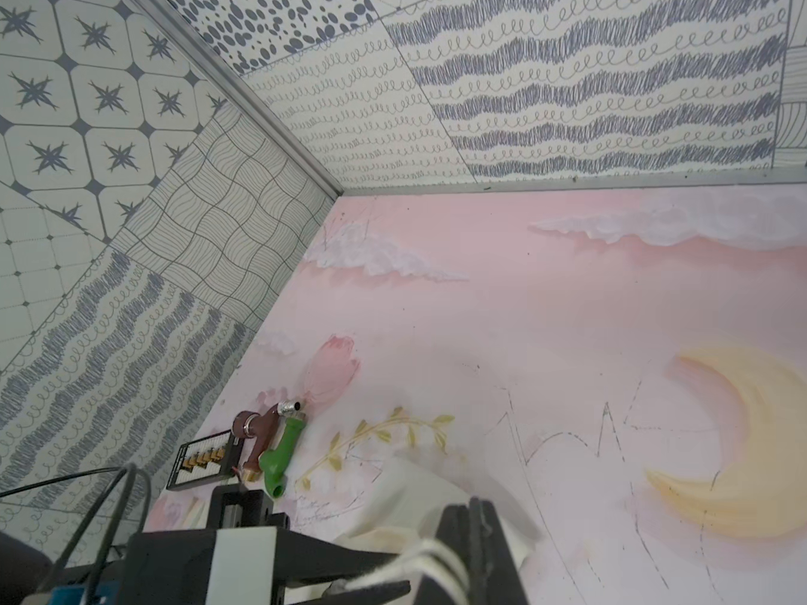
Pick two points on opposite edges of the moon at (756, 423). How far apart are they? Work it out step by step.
Physical span ≈ 14.6 cm
Edge pixels: (726, 535), (775, 358)
Apparent span = sqrt((775 - 726)^2 + (535 - 358)^2) = 184 px
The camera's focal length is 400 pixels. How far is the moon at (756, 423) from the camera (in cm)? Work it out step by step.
Distance from the camera = focal length * physical span / apparent span = 400 * 14.6 / 184 = 31.7 cm
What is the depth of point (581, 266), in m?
0.498
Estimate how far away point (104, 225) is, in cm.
62.7
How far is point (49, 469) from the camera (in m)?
0.607
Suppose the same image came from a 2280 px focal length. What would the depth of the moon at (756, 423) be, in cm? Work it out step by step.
Distance from the camera = focal length * physical span / apparent span = 2280 * 14.6 / 184 = 180.9 cm
